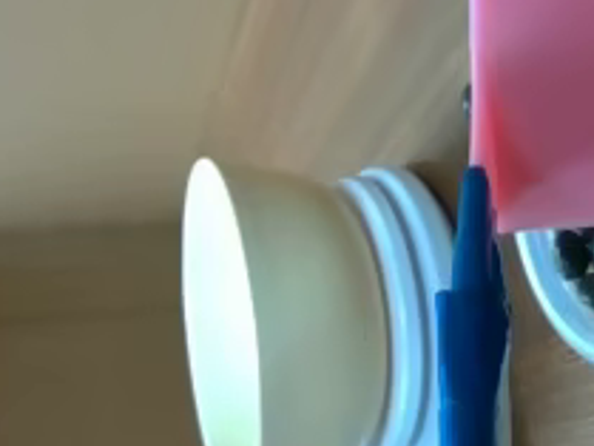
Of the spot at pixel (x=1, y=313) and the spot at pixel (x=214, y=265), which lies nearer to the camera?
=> The spot at pixel (x=214, y=265)
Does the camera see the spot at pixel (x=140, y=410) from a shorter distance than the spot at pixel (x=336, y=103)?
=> Nope
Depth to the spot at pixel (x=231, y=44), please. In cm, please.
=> 85.2 centimetres
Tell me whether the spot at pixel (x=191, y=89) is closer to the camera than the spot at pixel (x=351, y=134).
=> Nope
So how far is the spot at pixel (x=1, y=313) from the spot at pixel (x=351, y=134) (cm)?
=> 75.1 centimetres
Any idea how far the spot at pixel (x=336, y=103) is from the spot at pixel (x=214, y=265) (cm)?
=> 13.5 centimetres
